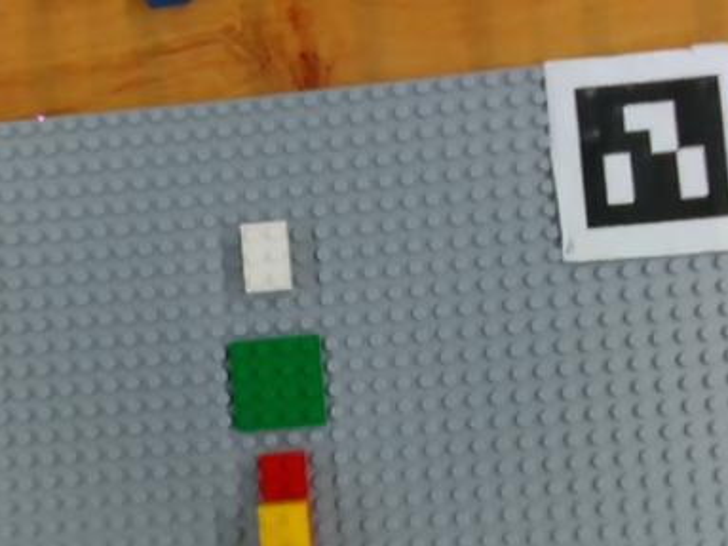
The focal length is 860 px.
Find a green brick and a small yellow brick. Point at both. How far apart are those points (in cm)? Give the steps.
Green brick: at (278, 390), depth ≈ 29.7 cm
Small yellow brick: at (286, 543), depth ≈ 28.2 cm
Difference in the image plane ≈ 4.9 cm
Depth difference = 29.7 − 28.2 = 1.5 cm
Distance = √(difference in the image plane² + depth difference²) = √(4.9² + 1.5²) = 5.1 cm
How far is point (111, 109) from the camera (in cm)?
31.3
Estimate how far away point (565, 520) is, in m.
0.292
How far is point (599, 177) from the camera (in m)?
0.297
